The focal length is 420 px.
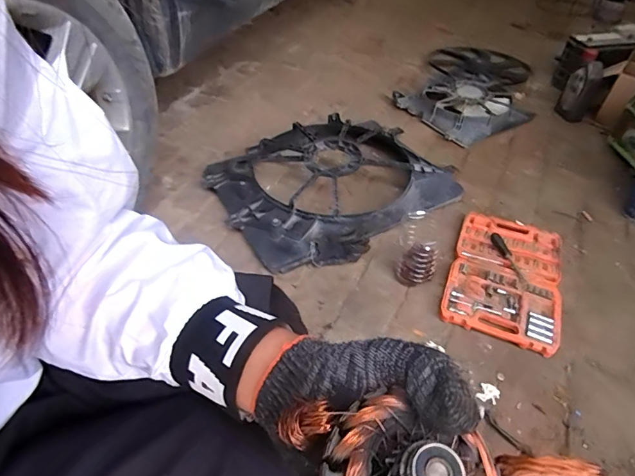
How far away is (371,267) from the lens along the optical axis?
106.3cm

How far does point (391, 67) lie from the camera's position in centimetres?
189.6

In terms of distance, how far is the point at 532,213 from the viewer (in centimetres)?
119.1

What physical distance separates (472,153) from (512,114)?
0.293 meters

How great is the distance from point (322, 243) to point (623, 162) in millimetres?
1034

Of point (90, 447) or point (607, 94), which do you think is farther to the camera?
point (607, 94)

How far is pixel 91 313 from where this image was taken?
0.990 ft

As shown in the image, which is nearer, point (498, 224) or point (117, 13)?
point (117, 13)

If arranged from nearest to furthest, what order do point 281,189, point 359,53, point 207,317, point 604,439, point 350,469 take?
point 350,469 < point 207,317 < point 604,439 < point 281,189 < point 359,53

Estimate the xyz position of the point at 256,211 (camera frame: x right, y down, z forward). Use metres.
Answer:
(-0.161, -0.072, 1.125)

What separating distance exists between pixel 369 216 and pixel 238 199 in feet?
1.246

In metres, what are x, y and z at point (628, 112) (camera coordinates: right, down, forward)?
(1.006, -0.406, 1.356)

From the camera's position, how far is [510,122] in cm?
156.0

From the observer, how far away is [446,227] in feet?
3.771

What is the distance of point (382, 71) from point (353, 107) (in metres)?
0.303

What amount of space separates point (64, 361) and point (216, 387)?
5.23 inches

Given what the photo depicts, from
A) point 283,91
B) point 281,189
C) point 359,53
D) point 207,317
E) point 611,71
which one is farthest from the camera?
point 359,53

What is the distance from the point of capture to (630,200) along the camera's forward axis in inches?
46.36

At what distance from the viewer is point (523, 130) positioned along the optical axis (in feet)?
5.063

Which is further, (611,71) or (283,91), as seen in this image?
(283,91)

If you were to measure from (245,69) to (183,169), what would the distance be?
80.7cm

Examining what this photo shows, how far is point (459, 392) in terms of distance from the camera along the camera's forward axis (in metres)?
0.178

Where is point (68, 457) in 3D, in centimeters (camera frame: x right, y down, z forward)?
(-19.4, 17.1, 32.7)
